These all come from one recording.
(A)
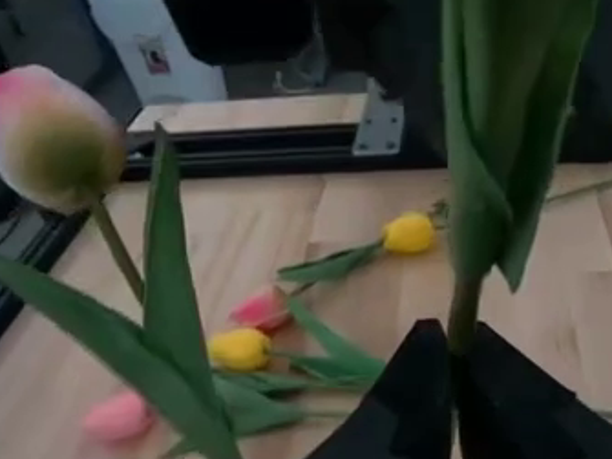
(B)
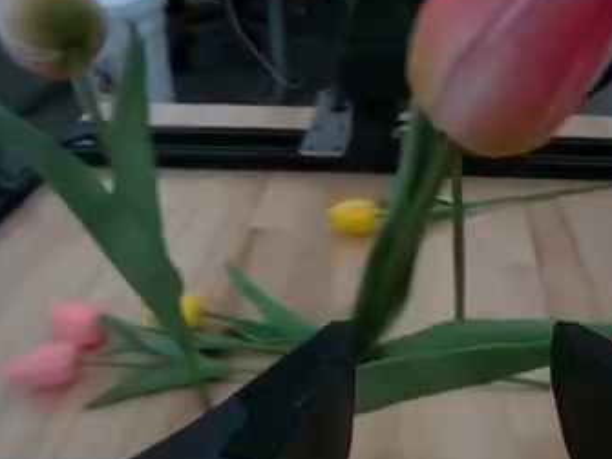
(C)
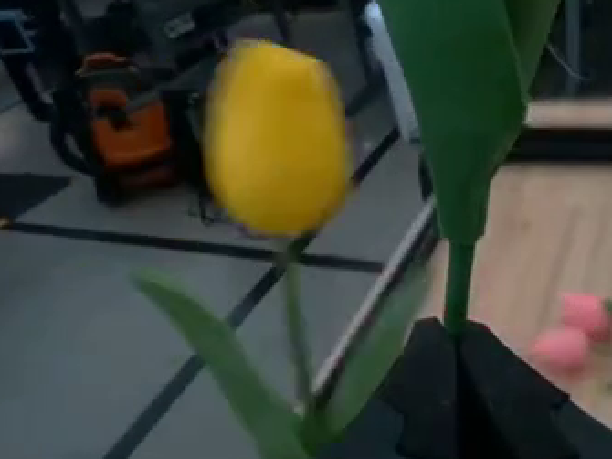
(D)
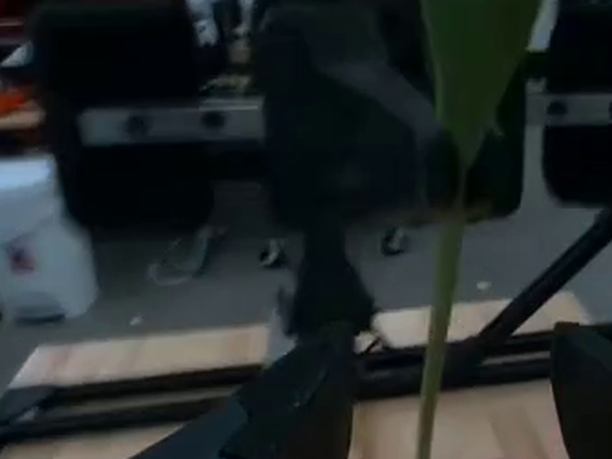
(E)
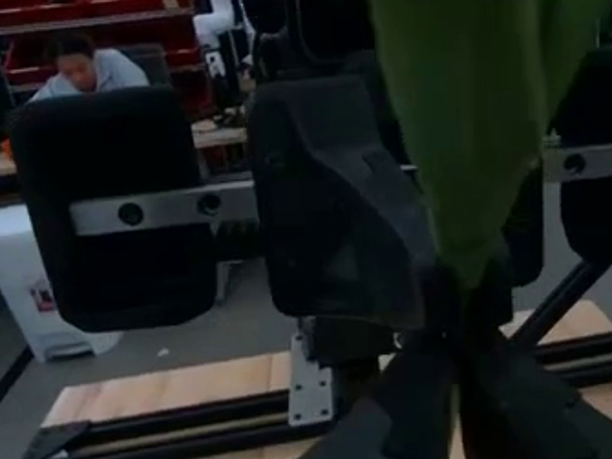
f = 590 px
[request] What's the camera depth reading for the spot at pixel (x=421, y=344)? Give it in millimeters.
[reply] approximately 92 mm
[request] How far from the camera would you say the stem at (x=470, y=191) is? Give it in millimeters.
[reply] approximately 84 mm
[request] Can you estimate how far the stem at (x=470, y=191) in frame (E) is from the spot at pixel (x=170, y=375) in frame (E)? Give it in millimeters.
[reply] approximately 803 mm
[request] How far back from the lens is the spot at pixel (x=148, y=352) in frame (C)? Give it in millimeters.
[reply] approximately 2030 mm
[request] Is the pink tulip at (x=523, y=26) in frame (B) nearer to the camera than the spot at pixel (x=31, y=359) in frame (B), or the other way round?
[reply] the pink tulip at (x=523, y=26) in frame (B)
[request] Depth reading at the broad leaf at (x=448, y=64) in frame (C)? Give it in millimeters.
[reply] approximately 83 mm
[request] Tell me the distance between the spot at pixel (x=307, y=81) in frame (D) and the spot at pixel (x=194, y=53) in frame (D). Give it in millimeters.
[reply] approximately 40 mm
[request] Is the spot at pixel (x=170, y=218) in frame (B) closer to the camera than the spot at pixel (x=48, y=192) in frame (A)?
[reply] no
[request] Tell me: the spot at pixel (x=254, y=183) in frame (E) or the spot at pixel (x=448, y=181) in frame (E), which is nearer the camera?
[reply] the spot at pixel (x=448, y=181) in frame (E)
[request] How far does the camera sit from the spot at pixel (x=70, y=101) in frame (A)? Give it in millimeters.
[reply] approximately 181 mm
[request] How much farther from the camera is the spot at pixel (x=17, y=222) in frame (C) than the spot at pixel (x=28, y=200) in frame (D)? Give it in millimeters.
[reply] 796 mm
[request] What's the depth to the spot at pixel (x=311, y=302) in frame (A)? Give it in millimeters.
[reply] approximately 510 mm
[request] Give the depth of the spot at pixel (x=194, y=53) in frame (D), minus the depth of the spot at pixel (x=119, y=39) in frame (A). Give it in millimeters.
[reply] -2341 mm
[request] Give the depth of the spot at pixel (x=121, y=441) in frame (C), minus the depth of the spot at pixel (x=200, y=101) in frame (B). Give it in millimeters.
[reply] -1258 mm
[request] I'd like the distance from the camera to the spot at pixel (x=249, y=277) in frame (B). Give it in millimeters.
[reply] approximately 543 mm
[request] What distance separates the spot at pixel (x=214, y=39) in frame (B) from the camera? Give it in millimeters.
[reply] approximately 3455 mm
